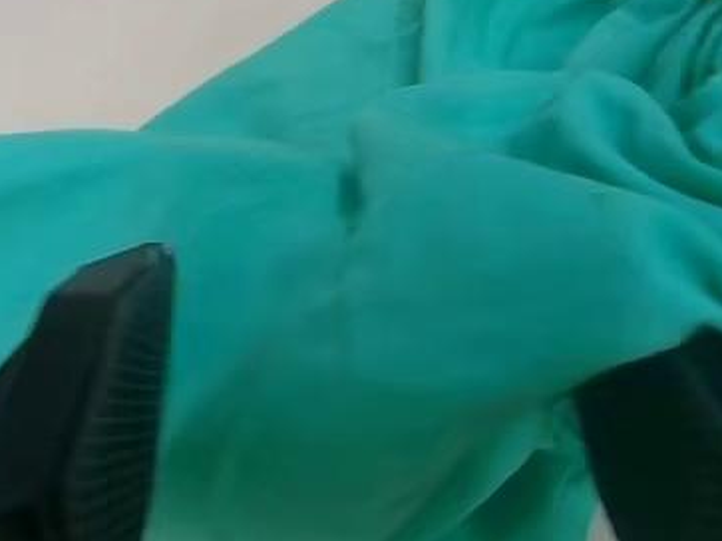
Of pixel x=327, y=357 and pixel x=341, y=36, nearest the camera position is pixel x=327, y=357.
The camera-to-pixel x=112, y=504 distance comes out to 7.3 cm.
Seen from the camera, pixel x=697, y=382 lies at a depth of 6.8 cm.
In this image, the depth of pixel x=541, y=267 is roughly 7.5 cm.
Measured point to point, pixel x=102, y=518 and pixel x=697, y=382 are 5.2 cm apart.
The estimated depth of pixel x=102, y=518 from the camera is 7.0 cm.
